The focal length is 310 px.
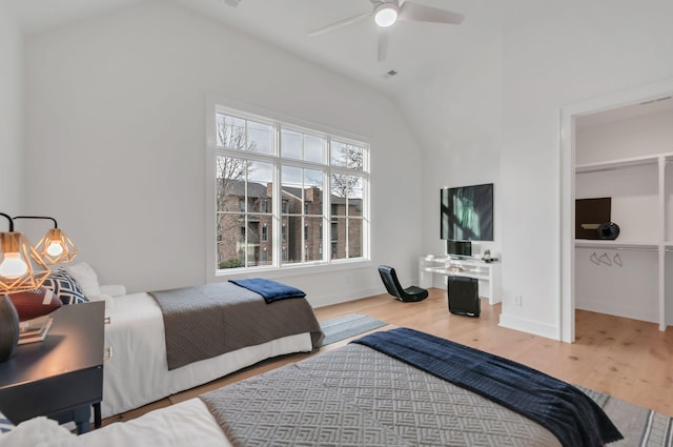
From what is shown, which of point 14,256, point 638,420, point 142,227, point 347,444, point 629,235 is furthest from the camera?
point 629,235

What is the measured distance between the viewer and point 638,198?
4012 mm

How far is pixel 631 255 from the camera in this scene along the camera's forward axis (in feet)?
13.4

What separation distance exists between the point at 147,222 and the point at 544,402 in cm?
359

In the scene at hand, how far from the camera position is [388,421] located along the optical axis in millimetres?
1102

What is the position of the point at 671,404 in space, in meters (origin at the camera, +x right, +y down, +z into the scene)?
(2.32, 1.25, 2.18)

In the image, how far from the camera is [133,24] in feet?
10.7

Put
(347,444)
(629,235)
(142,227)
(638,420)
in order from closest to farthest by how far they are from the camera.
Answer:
(347,444)
(638,420)
(142,227)
(629,235)

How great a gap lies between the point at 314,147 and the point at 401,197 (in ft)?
6.44

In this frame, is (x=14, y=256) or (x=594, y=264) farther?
(x=594, y=264)

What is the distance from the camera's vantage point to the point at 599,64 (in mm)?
3139

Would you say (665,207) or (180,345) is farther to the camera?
(665,207)

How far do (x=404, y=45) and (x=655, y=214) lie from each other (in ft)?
12.4

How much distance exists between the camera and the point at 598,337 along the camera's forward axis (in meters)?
3.44

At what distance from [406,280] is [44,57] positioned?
18.7 feet

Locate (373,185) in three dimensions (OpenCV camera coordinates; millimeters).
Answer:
(646, -655, 5438)

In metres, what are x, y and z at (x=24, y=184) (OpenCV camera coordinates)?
(-2.74, -0.34, 2.76)

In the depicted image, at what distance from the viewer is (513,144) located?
3756 mm

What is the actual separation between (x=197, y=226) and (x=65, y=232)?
3.81ft

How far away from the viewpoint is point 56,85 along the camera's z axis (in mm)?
2891

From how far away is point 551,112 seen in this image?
344cm

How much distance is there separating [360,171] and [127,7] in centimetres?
357

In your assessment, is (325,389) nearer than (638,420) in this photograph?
Yes
